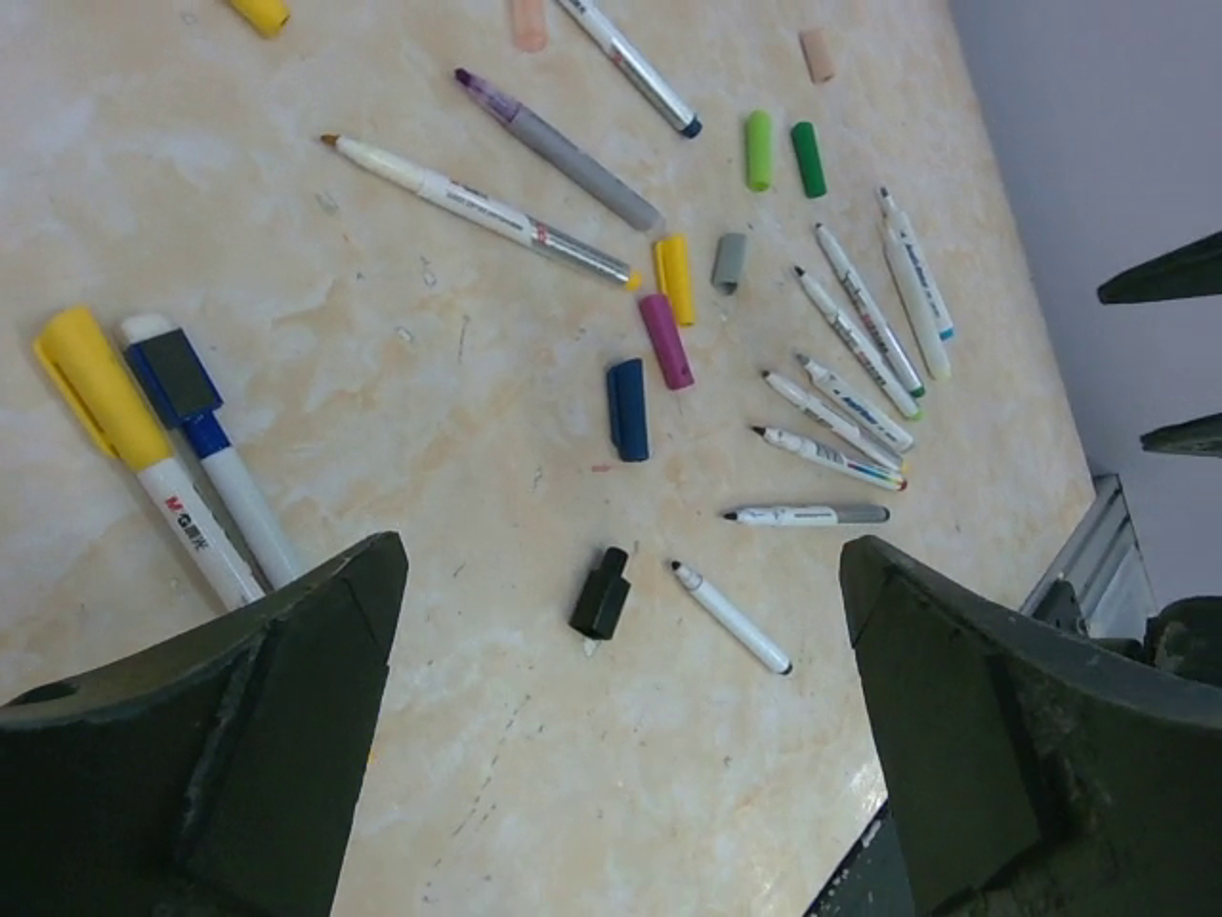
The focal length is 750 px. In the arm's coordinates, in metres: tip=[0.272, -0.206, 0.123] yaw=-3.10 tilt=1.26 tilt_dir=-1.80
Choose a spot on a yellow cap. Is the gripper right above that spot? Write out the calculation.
Yellow cap: pixel (73, 352)
Spot straight below the gripper: (404, 601)
Offset right in the picture: about -0.096 m
Offset up in the picture: about 0.052 m
Picture right, in the arm's axes = (cos(yaw), sin(yaw)) = (cos(-3.10), sin(-3.10)) = (-0.999, -0.042)
Picture up, in the arm's axes = (-sin(yaw), cos(yaw)) = (0.042, -0.999)
Move = offset right * picture right + offset up * picture up = -0.096 * (-0.999, -0.042) + 0.052 * (0.042, -0.999) = (0.098, -0.048) m
Goal = tip + move = (0.272, -0.206) + (0.098, -0.048) = (0.370, -0.254) m
Distance to move = sqrt(0.098^2 + (-0.048)^2) = 0.109 m
Lined up (within 0.02 m)? 0.109 >= 0.02, so no
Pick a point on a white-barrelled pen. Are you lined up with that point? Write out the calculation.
White-barrelled pen: pixel (715, 602)
Spot straight below the gripper: (404, 601)
Offset right in the picture: about 0.137 m
Offset up in the picture: about 0.009 m
Picture right, in the arm's axes = (cos(yaw), sin(yaw)) = (cos(-3.10), sin(-3.10)) = (-0.999, -0.042)
Picture up, in the arm's axes = (-sin(yaw), cos(yaw)) = (0.042, -0.999)
Move = offset right * picture right + offset up * picture up = 0.137 * (-0.999, -0.042) + 0.009 * (0.042, -0.999) = (-0.136, -0.015) m
Goal = tip + move = (0.272, -0.206) + (-0.136, -0.015) = (0.136, -0.221) m
Distance to move = sqrt((-0.136)^2 + (-0.015)^2) = 0.137 m
Lined up (within 0.02 m)? 0.137 >= 0.02, so no
